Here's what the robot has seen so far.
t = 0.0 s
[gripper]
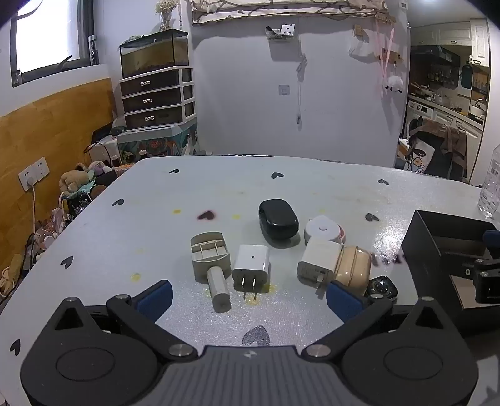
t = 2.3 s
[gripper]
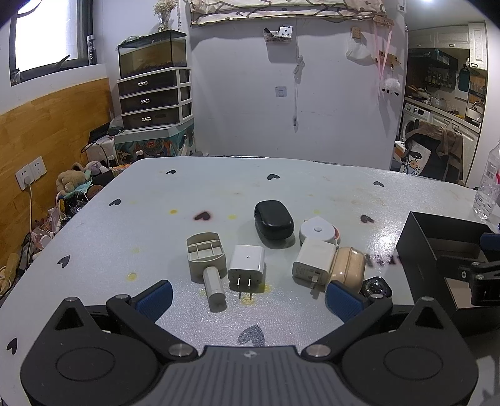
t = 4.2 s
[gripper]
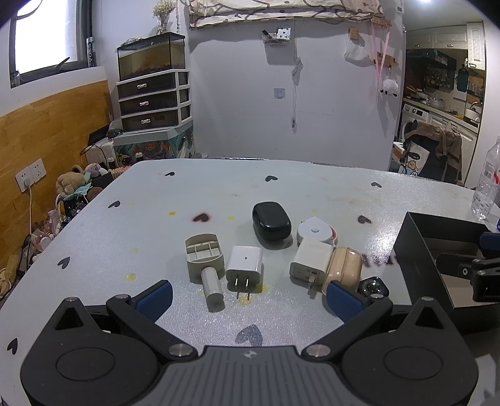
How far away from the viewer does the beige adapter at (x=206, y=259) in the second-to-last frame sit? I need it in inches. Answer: Close to 11.2 in.
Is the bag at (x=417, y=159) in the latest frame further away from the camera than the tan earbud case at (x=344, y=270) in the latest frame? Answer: yes
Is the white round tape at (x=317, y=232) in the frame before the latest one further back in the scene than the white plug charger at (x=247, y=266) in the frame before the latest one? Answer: yes
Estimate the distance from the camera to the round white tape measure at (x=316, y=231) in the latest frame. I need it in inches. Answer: About 12.7 in from the camera.
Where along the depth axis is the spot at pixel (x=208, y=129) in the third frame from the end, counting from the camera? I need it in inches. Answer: The depth is 46.9 in.
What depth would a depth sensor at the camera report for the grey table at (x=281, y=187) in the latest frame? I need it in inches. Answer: Looks like 18.8 in.
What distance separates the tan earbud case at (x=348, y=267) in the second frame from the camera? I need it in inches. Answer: Its depth is about 9.4 in.
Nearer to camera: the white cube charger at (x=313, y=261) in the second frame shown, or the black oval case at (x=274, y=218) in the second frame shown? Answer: the white cube charger
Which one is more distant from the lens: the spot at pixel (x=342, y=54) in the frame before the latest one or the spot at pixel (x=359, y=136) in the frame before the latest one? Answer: The spot at pixel (x=359, y=136) in the frame before the latest one is deeper.
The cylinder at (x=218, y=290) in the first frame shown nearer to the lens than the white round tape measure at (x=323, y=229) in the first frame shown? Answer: yes
